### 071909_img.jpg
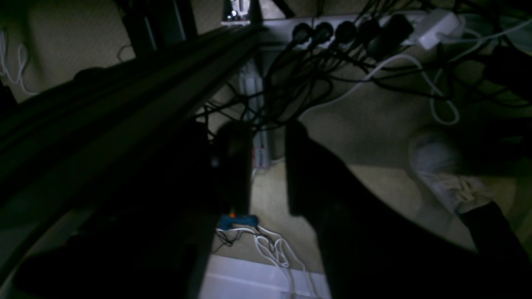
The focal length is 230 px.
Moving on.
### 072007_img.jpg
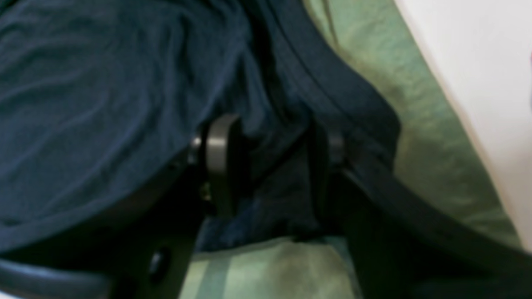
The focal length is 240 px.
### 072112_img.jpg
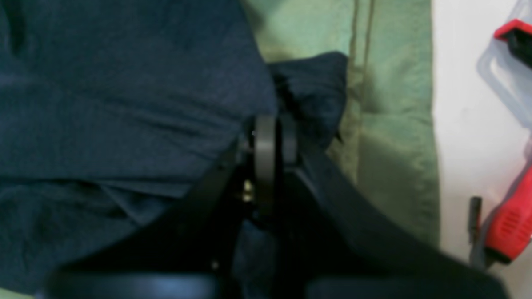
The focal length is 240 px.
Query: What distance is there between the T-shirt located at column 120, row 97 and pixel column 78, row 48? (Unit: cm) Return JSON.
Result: {"result_cm": 4.4}
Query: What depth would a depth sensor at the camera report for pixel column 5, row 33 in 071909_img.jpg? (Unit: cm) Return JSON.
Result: {"result_cm": 35.9}
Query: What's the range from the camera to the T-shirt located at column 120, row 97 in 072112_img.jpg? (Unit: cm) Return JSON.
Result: {"result_cm": 14.9}
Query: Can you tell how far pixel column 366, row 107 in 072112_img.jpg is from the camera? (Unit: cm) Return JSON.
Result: {"result_cm": 15.5}
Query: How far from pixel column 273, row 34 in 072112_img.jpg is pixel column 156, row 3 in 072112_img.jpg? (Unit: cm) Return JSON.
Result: {"result_cm": 7.6}
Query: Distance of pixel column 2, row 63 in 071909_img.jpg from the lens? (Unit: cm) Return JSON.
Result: {"result_cm": 39.4}
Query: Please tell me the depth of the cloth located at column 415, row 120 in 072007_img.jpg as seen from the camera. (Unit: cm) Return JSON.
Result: {"result_cm": 10.9}
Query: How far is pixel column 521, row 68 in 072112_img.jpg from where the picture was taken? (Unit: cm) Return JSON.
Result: {"result_cm": 15.1}
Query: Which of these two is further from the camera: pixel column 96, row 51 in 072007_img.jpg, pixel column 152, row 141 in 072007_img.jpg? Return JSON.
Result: {"result": "pixel column 96, row 51 in 072007_img.jpg"}
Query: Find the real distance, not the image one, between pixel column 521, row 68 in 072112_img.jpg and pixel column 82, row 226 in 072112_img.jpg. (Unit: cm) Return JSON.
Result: {"result_cm": 29.0}
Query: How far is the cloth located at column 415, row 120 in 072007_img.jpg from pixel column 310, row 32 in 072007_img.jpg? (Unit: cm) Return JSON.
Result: {"result_cm": 6.7}
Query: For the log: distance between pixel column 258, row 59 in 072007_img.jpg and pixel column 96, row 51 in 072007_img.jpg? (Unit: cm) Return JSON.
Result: {"result_cm": 12.8}
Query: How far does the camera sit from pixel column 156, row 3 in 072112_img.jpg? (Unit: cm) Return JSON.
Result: {"result_cm": 15.3}
